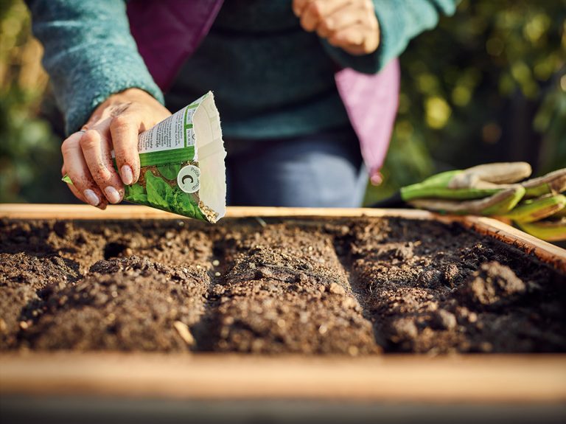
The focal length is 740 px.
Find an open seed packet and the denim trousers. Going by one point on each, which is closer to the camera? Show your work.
Open seed packet: at (183, 164), depth ≈ 54.7 cm
Denim trousers: at (297, 170), depth ≈ 85.4 cm
Comparison: 54.7 < 85.4
Closer: open seed packet
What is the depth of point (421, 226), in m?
0.707
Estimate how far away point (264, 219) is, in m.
0.701
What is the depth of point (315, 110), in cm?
85.1
